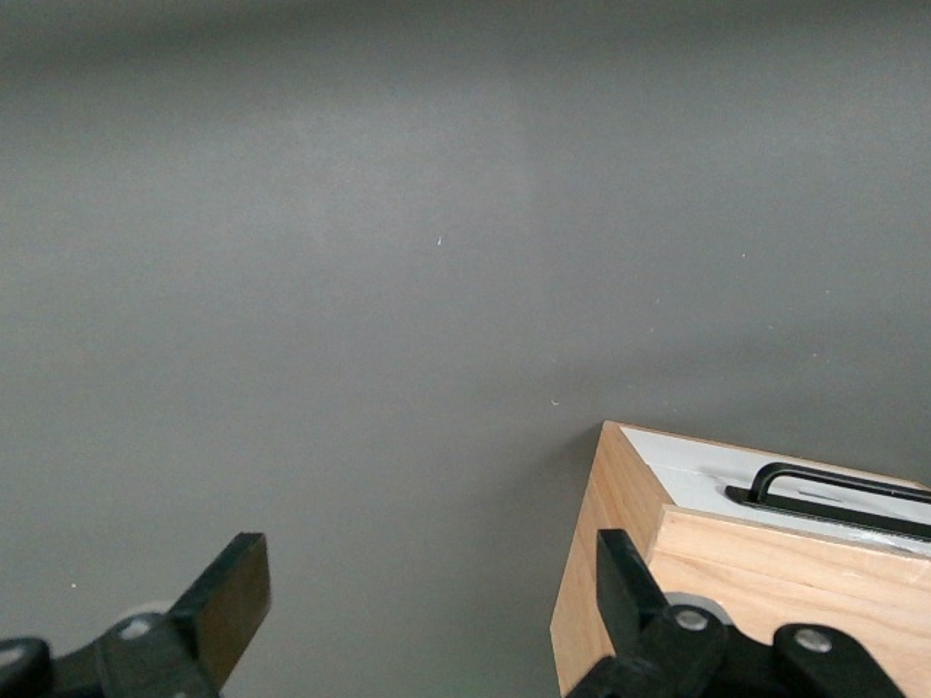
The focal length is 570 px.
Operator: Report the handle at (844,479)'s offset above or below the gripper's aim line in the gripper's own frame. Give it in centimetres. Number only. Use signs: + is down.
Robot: 5.6
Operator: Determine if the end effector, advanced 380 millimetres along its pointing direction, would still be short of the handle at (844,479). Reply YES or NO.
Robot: NO
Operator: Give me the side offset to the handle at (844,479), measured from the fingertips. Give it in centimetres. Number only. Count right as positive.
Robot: 29.7
